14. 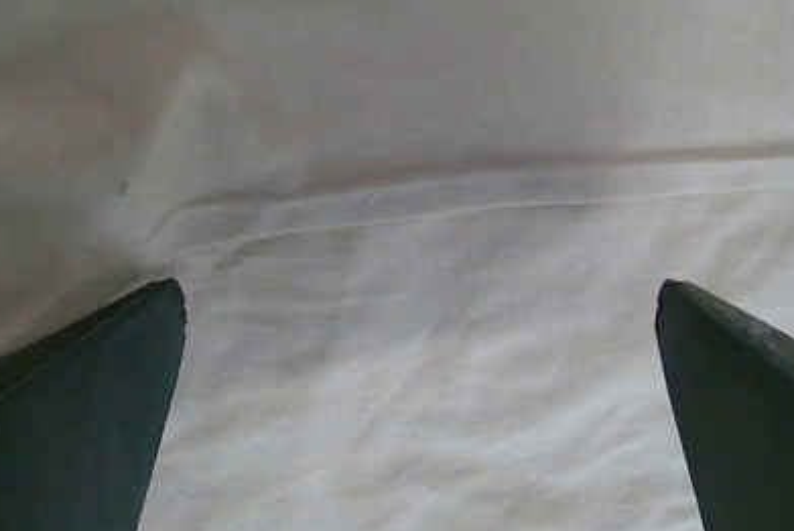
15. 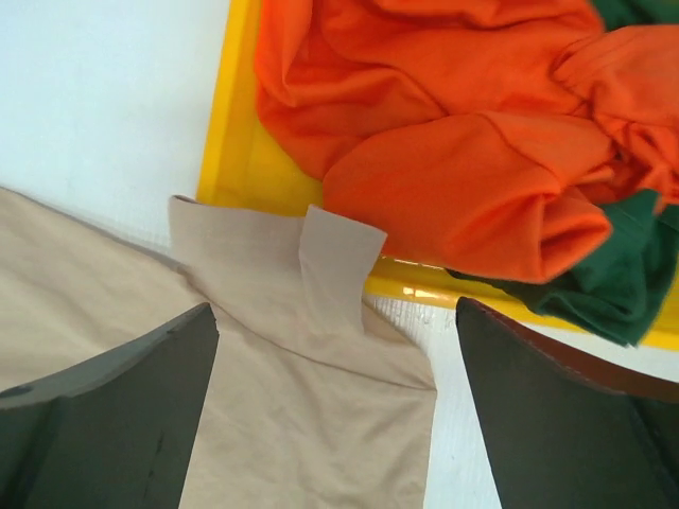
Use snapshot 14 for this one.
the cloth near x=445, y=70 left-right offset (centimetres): right 0.7
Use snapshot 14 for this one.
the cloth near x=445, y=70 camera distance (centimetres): 14.7
